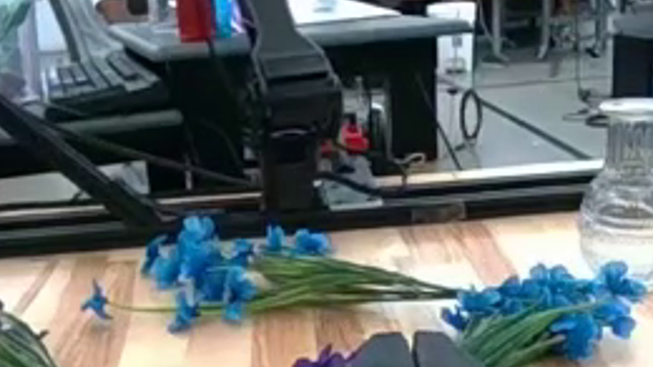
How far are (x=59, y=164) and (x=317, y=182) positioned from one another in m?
0.259

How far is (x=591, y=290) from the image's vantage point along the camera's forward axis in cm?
52.6

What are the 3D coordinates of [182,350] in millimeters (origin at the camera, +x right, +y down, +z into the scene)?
(-105, 123, 585)

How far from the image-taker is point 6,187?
1.106 m

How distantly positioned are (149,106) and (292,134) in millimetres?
474

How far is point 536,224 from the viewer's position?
2.599 feet

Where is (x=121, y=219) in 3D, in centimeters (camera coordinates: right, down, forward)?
(-20.7, 3.8, 82.0)

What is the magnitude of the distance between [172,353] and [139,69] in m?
0.718

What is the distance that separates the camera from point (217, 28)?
1166 millimetres

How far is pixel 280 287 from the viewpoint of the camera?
2.051 feet

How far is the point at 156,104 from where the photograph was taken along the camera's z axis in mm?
1160

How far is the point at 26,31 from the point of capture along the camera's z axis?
58.40 inches

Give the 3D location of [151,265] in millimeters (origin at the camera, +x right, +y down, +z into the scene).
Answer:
(-154, 73, 714)

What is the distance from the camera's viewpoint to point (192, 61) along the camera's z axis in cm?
113.1

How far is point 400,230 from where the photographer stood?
81.0cm

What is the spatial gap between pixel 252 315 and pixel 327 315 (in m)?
0.061

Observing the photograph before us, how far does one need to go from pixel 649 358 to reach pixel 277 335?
0.257 m
